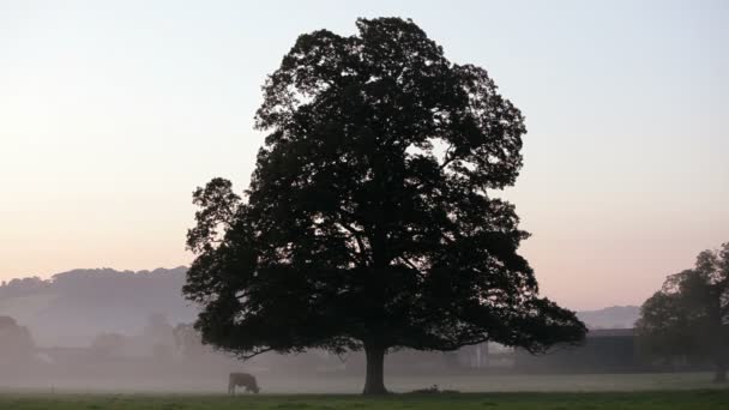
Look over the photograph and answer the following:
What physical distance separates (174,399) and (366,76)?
18634 mm

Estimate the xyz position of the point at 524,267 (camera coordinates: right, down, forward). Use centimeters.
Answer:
(813, 320, 4538)

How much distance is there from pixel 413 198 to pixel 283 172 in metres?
6.60

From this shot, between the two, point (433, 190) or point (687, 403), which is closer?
point (687, 403)

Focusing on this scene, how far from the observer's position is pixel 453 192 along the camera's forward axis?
45656mm

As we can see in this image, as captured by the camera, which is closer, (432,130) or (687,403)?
(687,403)

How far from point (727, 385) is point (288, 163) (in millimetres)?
47057

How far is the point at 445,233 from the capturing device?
45.4m

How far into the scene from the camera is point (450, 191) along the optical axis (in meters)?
45.6

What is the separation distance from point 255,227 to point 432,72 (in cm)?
1191

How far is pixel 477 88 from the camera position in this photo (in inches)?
1848

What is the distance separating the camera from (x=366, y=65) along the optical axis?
45.5m

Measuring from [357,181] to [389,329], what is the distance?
746 cm

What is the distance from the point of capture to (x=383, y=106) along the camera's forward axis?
144ft

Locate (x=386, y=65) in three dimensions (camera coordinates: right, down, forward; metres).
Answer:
(1.13, -7.11, 45.44)

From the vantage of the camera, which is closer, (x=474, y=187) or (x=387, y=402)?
(x=387, y=402)

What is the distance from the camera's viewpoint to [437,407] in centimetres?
3350

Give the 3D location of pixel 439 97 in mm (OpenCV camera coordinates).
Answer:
(3800, -5441, 45281)

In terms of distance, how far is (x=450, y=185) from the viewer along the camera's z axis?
45812 millimetres

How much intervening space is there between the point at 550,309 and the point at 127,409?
22.4 metres

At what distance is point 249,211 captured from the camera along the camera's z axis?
44.9 metres
